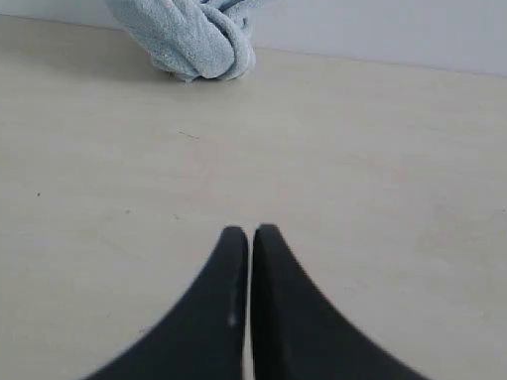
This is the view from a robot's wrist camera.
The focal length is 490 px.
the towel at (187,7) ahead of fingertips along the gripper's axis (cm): 42.1
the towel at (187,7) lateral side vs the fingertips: left
